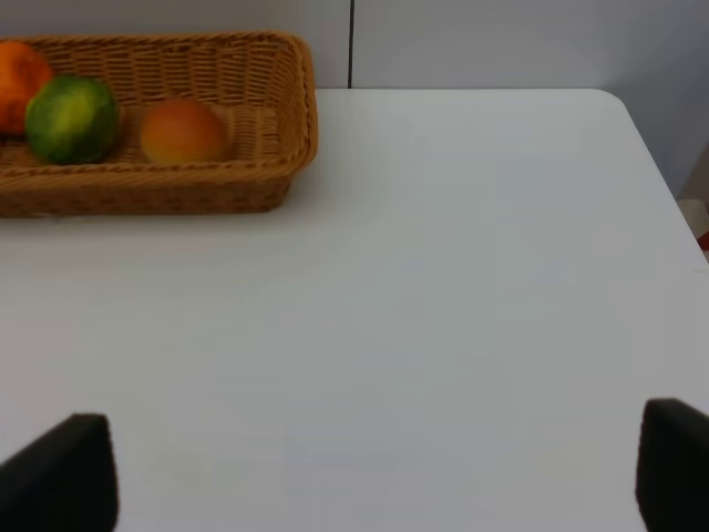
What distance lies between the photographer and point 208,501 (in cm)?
37.9

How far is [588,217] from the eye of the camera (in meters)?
0.54

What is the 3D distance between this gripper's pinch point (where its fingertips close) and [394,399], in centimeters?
30.8

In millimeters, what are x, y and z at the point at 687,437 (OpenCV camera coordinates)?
(53, 26, 107)

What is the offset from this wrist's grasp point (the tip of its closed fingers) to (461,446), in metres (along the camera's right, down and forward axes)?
(0.060, 0.074, 0.282)

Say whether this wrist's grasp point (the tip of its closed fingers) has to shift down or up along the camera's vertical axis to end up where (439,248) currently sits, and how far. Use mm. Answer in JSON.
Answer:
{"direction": "up", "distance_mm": 48}

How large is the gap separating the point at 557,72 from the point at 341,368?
1.253ft

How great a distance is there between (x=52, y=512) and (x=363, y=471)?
1.030 feet

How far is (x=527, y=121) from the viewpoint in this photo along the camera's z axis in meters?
0.62

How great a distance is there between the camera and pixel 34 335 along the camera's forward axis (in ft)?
1.50

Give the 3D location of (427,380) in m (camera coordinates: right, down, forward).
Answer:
(0.048, 0.071, 0.432)

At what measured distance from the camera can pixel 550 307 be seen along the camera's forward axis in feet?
1.56

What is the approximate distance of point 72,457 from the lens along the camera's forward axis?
9.8cm

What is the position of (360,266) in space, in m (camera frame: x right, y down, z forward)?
(0.006, -0.003, 0.501)

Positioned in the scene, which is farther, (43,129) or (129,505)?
(43,129)

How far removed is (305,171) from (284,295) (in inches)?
5.54

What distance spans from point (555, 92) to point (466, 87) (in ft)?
0.29

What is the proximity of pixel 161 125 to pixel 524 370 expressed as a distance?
329 mm

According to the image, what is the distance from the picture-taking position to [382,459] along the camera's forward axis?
15.58 inches

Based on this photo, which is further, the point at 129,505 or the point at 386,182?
the point at 386,182

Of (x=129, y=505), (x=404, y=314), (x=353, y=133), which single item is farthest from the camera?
(x=353, y=133)

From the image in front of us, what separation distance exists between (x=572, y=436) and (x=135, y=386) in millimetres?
274

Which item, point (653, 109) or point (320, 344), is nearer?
point (320, 344)

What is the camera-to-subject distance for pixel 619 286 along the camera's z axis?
0.49m

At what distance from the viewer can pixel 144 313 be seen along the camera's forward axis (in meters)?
0.47

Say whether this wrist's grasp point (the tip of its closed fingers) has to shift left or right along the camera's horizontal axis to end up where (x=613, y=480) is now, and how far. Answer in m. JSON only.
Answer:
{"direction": "right", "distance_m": 0.145}

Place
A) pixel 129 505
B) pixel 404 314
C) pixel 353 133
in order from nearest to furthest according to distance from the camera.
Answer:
1. pixel 129 505
2. pixel 404 314
3. pixel 353 133
